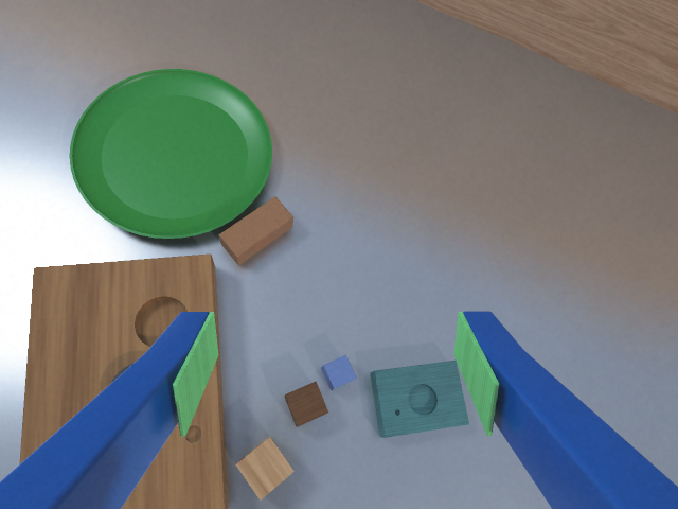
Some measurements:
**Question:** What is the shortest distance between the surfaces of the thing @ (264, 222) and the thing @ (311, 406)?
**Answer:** 12 centimeters

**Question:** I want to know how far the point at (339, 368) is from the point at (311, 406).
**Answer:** 4 centimeters

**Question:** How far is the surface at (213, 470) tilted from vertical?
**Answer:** 90°

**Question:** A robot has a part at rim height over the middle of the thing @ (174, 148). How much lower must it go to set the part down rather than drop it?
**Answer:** 1 centimeter

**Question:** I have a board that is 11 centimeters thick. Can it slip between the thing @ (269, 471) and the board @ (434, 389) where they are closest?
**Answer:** No

